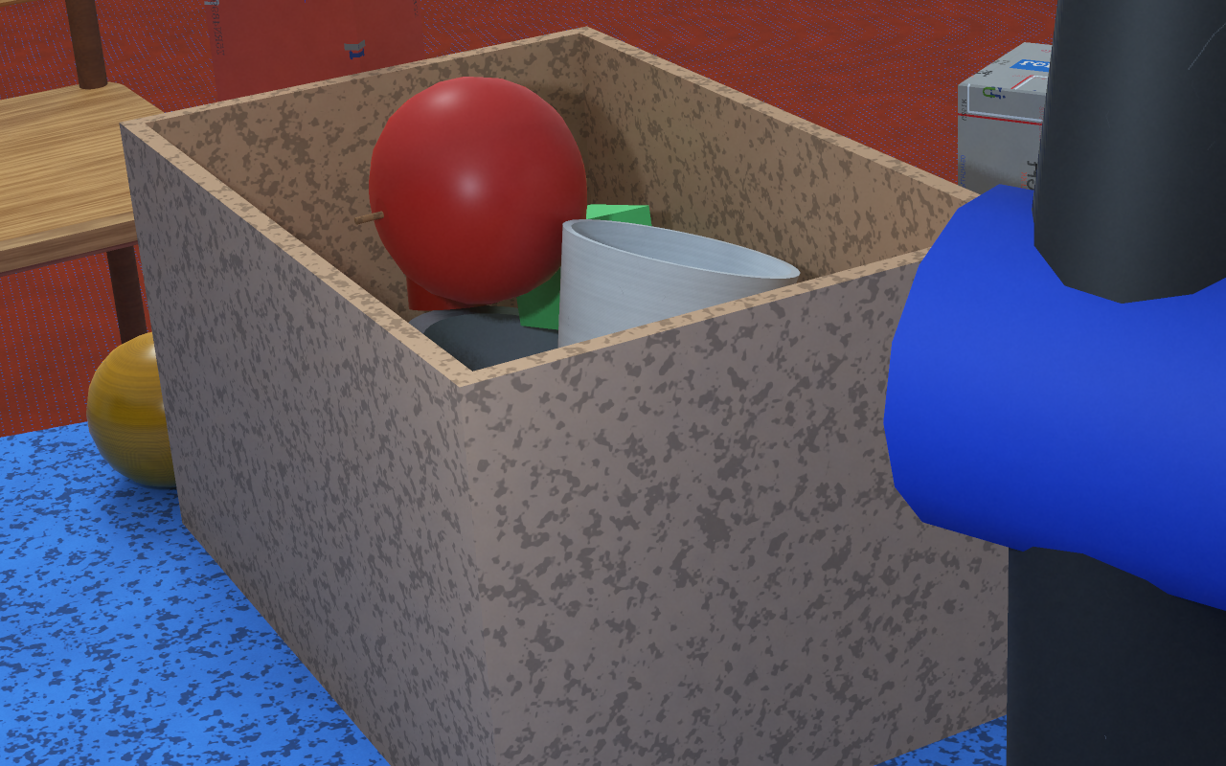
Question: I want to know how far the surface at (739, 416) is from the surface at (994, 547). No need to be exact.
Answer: roughly 12cm

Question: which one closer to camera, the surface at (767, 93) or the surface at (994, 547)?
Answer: the surface at (994, 547)

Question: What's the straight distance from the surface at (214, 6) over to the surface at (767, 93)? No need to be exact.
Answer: roughly 278cm

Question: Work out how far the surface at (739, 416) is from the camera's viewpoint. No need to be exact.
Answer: roughly 66cm

